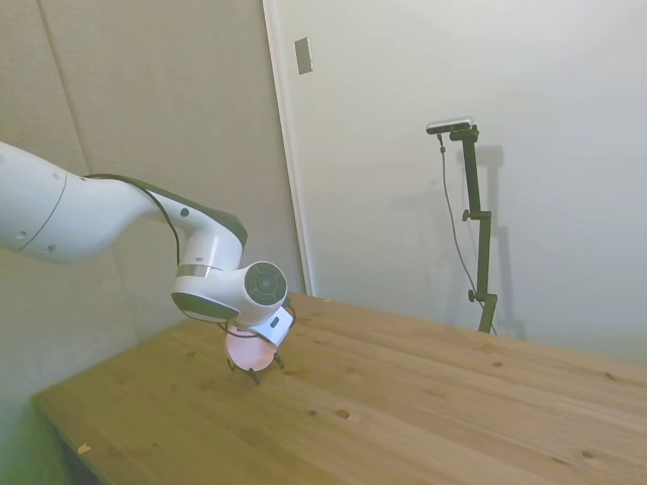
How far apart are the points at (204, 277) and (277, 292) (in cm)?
11.4
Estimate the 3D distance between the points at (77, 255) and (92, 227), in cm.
3.7
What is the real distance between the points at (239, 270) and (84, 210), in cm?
22.6
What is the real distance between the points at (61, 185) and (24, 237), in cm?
6.7
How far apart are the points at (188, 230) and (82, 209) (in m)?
0.205
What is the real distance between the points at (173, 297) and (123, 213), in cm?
16.8
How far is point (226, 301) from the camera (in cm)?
61.2
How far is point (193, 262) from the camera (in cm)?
62.1
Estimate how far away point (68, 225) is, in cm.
44.3
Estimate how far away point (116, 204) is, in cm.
50.0
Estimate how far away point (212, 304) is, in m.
0.609
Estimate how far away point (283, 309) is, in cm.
75.5
